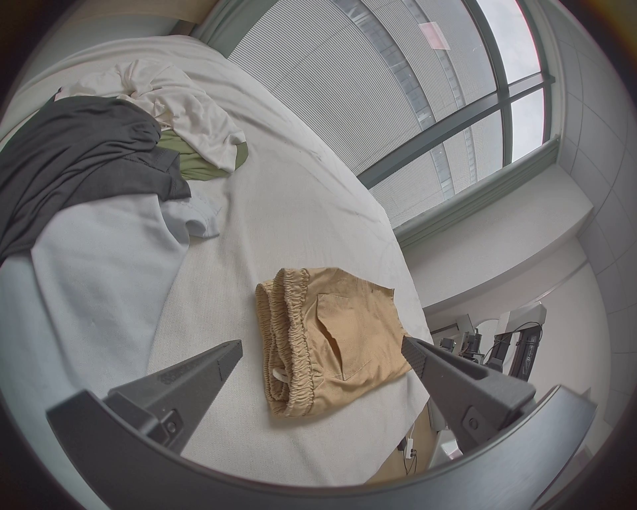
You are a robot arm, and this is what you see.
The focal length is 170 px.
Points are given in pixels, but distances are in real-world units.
Input: Let me check the distance from the spot at (x=280, y=376) to the spot at (x=461, y=329).
Output: around 2476 millimeters
Input: Quick one: depth of the spot at (x=402, y=292)?
Output: around 755 millimeters
Input: How far away from the viewer does the spot at (x=345, y=185) sit?
Output: around 795 millimeters
Input: What's the depth of the spot at (x=346, y=276) in this frame?
Output: around 320 millimeters
Input: The spot at (x=461, y=329) vs the spot at (x=280, y=376): is the first one farther from the camera? Return a boolean.
Output: true
